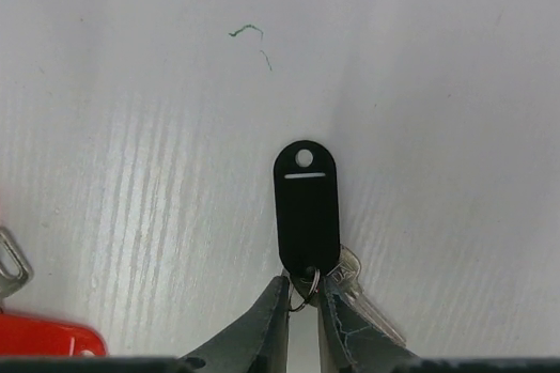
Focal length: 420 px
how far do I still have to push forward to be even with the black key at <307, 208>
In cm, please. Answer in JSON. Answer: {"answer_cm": 1.9}
